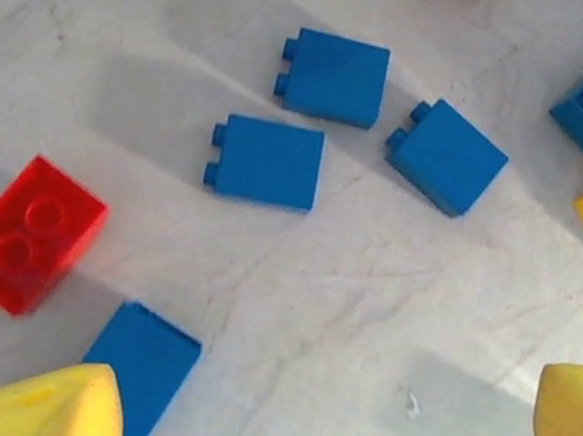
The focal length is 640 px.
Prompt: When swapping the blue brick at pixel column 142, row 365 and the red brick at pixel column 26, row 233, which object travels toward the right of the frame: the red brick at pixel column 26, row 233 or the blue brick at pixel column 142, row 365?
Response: The red brick

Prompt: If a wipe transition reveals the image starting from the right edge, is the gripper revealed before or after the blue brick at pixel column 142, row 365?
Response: Before

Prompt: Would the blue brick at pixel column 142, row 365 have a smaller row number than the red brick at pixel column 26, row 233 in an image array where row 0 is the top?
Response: No

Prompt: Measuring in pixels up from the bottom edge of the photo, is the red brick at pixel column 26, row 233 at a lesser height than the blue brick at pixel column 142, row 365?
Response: No

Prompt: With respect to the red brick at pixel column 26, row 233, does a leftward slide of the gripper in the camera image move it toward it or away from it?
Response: Toward it

